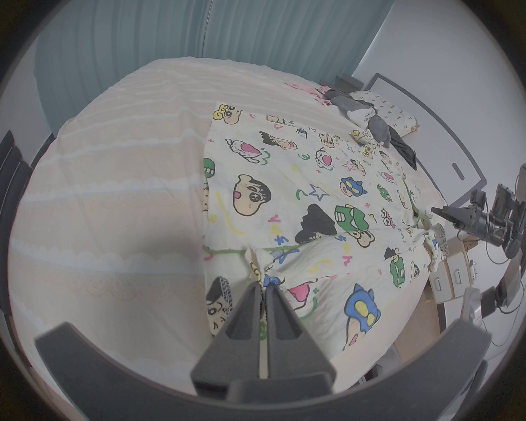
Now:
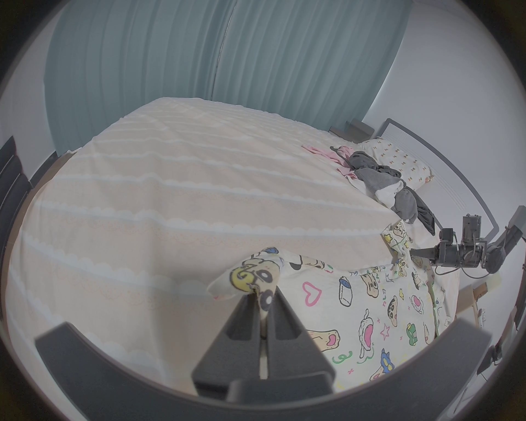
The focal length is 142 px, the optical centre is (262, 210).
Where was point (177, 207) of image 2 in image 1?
[195, 96]
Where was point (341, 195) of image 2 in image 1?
[313, 107]
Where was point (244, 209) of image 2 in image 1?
[237, 98]
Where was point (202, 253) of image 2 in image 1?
[212, 107]
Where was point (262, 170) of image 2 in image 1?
[249, 88]
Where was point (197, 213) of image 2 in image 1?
[208, 97]
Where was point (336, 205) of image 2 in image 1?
[307, 109]
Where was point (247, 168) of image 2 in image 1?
[238, 86]
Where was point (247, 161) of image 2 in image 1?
[238, 84]
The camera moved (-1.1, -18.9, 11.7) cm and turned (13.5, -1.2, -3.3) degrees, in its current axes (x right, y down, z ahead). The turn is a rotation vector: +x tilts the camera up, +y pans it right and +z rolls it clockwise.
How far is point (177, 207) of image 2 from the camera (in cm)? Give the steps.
In image 1: (195, 96)
Lens distortion: too large to triangulate
Depth ~ 17.8 cm
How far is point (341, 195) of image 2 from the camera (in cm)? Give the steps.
In image 1: (313, 107)
Lens distortion: too large to triangulate
Depth ~ 33.8 cm
